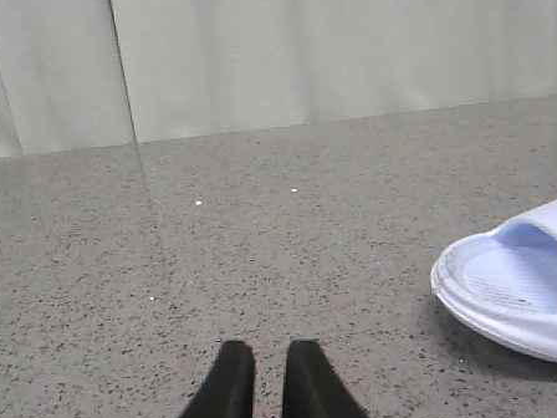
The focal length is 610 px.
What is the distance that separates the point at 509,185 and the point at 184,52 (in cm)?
33.1

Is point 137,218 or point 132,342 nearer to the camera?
point 132,342

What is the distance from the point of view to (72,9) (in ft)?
1.88

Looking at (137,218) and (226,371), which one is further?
(137,218)

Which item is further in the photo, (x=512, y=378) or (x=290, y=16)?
(x=290, y=16)

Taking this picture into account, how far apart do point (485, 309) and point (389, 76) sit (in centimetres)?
40.8

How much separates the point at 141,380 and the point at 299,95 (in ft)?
1.33

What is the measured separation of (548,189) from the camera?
0.41m

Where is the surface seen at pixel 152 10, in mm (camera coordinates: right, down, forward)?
(-118, -186, 576)

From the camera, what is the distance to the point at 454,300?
24.9cm

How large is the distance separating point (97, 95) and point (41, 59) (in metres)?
0.06

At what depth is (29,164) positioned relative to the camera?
59.8 centimetres

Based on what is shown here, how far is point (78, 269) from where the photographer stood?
0.38m

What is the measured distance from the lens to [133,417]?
24.7 cm

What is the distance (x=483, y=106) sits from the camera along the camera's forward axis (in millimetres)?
606

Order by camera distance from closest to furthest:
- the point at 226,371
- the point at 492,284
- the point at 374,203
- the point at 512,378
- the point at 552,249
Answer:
the point at 226,371, the point at 512,378, the point at 492,284, the point at 552,249, the point at 374,203

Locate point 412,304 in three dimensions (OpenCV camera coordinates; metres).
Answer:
(0.065, 0.046, 0.299)

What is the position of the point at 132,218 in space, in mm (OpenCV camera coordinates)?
(-106, 7, 445)

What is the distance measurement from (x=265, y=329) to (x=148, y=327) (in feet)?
0.20

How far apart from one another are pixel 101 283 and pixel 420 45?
1.294ft

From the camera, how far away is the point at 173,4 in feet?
1.89

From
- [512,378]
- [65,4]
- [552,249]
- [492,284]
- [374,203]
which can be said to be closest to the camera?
[512,378]

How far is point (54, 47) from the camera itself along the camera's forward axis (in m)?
0.59
